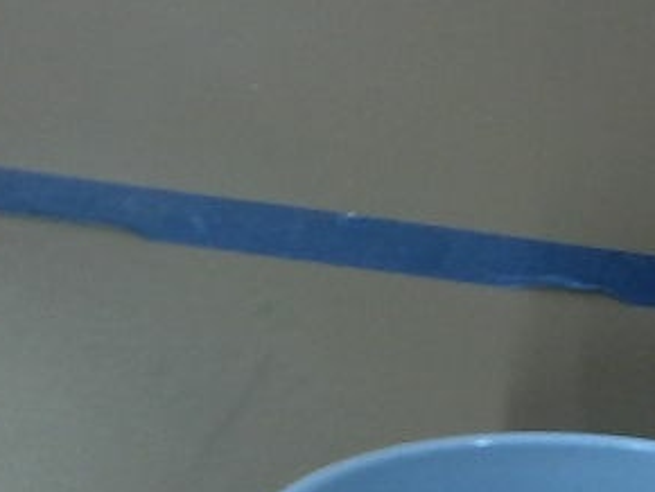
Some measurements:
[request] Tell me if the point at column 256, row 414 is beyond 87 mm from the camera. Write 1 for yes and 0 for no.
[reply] 1
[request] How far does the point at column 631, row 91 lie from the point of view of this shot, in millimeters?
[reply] I'd estimate 187 mm.
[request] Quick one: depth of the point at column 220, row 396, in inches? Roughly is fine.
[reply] Estimated at 8 in.
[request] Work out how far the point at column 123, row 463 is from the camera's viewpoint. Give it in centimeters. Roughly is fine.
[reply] The point at column 123, row 463 sits about 20 cm away.
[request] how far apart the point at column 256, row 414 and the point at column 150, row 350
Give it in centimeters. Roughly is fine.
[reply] I'd say 2 cm.
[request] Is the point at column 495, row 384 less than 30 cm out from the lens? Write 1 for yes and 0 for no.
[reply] 1
